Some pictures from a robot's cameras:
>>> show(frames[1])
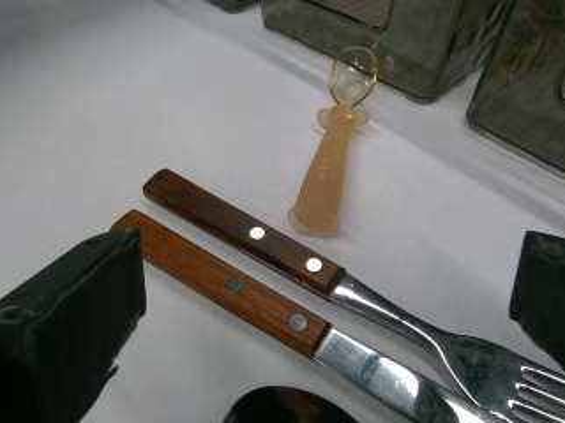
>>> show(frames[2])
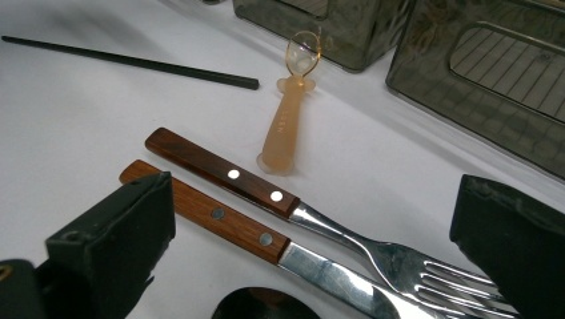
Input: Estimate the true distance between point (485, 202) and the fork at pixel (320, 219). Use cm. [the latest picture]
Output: 8.0
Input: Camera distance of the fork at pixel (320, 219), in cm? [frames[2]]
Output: 14.2
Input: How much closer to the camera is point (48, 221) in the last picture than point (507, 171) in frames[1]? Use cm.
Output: 3.2
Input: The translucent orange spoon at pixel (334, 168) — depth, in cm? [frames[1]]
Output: 17.0
